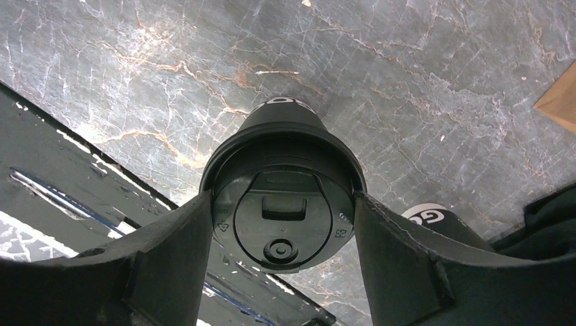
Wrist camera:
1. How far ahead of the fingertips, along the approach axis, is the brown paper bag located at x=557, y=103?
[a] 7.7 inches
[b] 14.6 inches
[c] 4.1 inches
c
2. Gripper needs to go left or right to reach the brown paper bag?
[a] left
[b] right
b
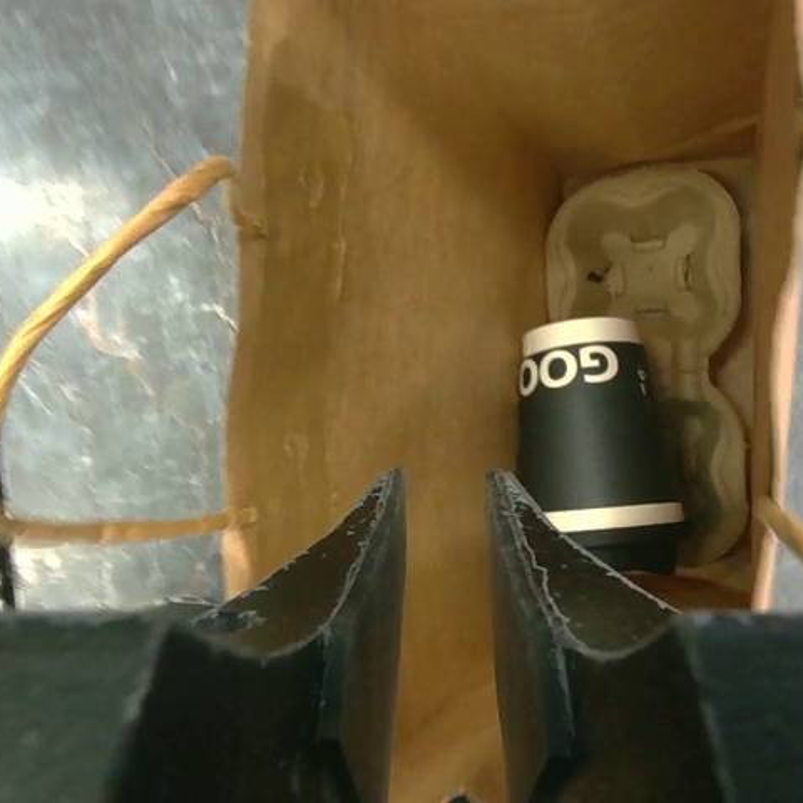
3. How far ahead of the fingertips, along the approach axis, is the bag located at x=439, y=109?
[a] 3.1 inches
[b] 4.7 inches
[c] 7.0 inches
c
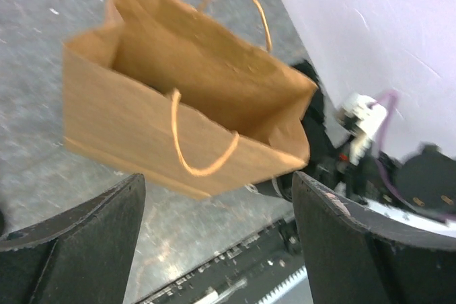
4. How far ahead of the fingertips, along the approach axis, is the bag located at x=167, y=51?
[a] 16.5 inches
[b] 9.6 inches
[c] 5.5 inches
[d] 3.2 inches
b
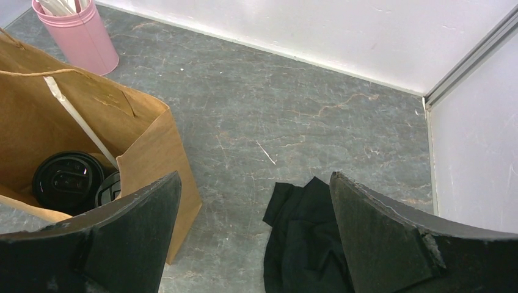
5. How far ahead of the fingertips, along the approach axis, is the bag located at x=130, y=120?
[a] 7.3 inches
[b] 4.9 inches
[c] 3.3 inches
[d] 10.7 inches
b
